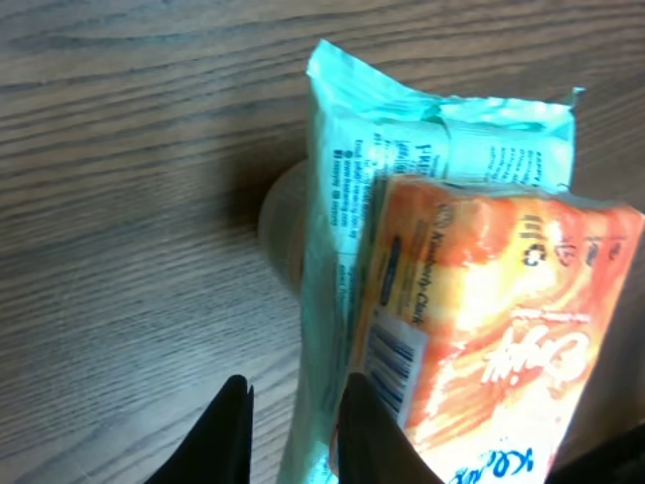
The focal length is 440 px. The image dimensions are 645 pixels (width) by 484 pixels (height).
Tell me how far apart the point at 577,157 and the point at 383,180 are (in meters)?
0.22

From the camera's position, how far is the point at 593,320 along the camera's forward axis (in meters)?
0.10

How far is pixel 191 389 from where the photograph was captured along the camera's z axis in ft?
0.70

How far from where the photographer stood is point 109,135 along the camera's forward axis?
0.17 metres

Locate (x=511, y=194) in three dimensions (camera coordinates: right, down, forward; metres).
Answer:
(0.037, -0.009, 0.088)

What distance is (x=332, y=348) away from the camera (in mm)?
105

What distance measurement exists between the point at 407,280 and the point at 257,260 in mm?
128

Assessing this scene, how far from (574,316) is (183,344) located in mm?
165

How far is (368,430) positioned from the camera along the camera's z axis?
0.223ft

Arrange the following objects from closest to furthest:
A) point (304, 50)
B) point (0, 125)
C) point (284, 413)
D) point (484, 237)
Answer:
point (484, 237), point (0, 125), point (304, 50), point (284, 413)

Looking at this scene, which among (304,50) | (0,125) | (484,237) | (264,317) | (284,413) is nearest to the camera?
(484,237)

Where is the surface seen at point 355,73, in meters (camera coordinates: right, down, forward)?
(0.007, -0.038, 0.099)

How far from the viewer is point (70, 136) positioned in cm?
16.1

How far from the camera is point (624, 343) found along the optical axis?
347mm

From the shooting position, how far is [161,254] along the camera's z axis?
0.19m

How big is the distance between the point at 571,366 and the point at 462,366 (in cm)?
3.0

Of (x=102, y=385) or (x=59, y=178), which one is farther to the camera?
(x=102, y=385)

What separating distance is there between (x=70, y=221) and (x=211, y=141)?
0.07 meters

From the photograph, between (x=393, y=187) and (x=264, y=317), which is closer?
(x=393, y=187)

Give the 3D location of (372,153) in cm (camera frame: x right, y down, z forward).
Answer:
(1.1, -1.9, 9.6)

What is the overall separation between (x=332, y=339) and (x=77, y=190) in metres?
0.13

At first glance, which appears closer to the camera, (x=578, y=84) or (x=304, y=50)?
(x=304, y=50)

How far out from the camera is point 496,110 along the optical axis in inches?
4.37
